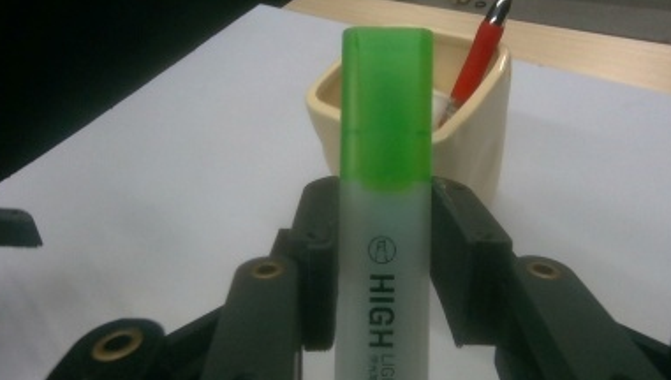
| the red pen @ <481, 48> distance from viewpoint (cm) | 18.1 |
| distance from camera to point <474, 234> (cm) | 6.9 |
| the green-capped highlighter @ <384, 190> observed depth (cm) | 7.9 |
| camera range to point <228, 143> (cm) | 36.7 |
| the cup @ <476, 134> z-depth (cm) | 17.2 |
| closer one (point <360, 18>, point <64, 264>) | point <64, 264> |
| measured depth of point <559, 57> (cm) | 36.4 |
| point <451, 92> vs point <155, 109> farther | point <155, 109> |
